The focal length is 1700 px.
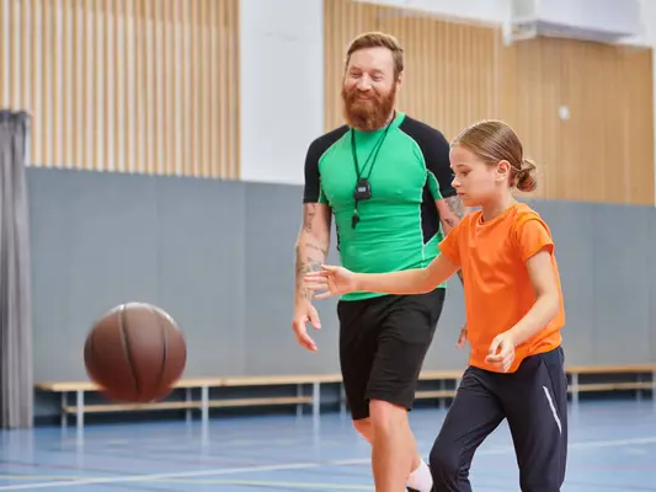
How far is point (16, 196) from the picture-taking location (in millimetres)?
16573

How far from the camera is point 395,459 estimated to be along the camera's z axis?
6.18m

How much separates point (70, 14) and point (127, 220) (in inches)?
88.7

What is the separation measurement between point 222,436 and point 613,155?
33.3ft

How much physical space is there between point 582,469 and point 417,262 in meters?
4.80

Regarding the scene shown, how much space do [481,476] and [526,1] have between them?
1259cm

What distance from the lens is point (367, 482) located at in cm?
985

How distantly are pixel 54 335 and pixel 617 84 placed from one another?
383 inches

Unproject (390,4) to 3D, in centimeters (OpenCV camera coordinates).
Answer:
(76, -295, 2071)

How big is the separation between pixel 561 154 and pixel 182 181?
259 inches

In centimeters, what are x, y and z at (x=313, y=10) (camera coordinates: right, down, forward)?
(-17, -276, 1995)

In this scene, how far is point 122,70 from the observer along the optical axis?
18.1 metres

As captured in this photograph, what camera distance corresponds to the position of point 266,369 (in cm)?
1936

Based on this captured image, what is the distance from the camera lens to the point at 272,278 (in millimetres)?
19503

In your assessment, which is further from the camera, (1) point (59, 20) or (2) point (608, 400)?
(2) point (608, 400)

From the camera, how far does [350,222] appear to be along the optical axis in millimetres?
6635

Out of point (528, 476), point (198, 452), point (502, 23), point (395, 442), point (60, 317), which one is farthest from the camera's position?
point (502, 23)

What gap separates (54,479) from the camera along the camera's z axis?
34.5 ft

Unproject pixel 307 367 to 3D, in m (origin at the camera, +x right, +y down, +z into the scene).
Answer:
(-0.24, 1.41, 19.79)

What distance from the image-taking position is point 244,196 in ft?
63.0

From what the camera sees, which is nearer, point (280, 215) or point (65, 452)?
point (65, 452)

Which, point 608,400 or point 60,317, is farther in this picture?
point 608,400

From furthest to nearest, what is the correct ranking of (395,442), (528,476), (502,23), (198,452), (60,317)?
(502,23)
(60,317)
(198,452)
(395,442)
(528,476)
